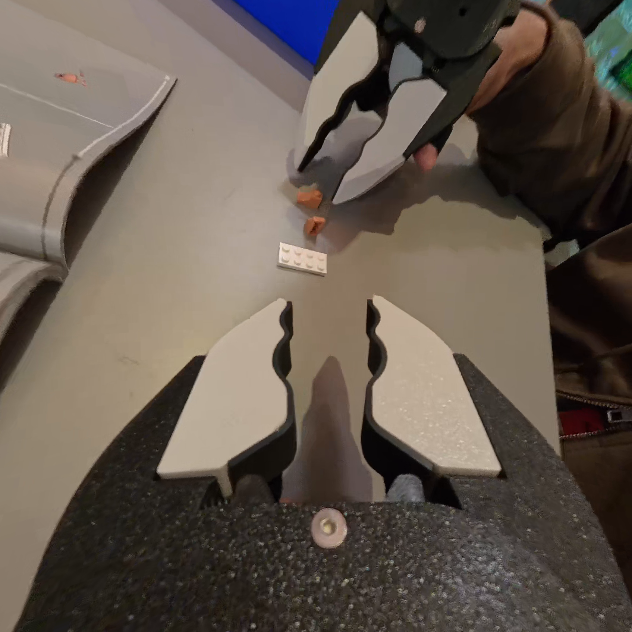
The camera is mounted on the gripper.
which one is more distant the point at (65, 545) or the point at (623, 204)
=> The point at (623, 204).
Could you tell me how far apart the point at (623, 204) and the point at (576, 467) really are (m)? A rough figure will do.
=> Around 0.29 meters.
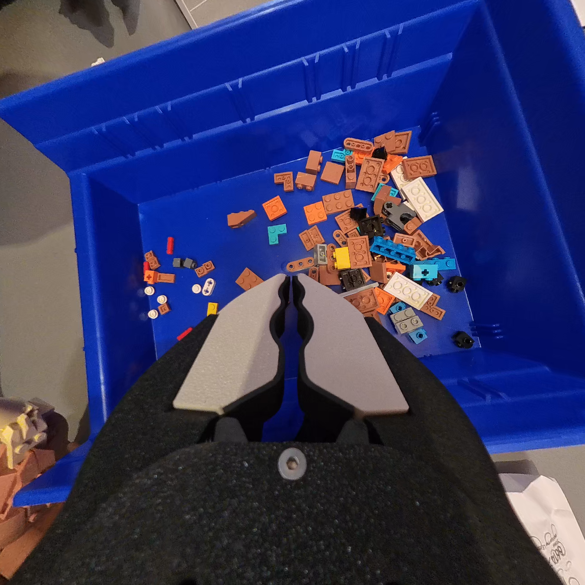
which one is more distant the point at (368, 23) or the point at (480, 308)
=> The point at (480, 308).
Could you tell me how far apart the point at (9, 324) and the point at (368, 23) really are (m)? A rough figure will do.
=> Around 0.39 meters.
